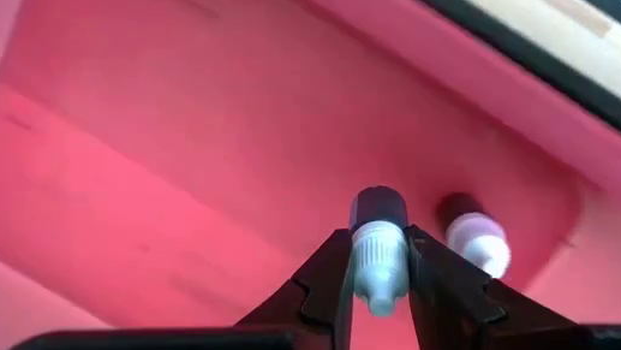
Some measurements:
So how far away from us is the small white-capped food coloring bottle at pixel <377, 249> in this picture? roughly 9.4 cm
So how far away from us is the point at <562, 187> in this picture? roughly 13.8 cm
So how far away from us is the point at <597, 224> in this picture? roughly 13.8 cm
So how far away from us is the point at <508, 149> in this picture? roughly 13.9 cm
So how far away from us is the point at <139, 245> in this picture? roughly 17.9 cm
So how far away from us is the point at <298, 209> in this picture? roughly 16.1 cm
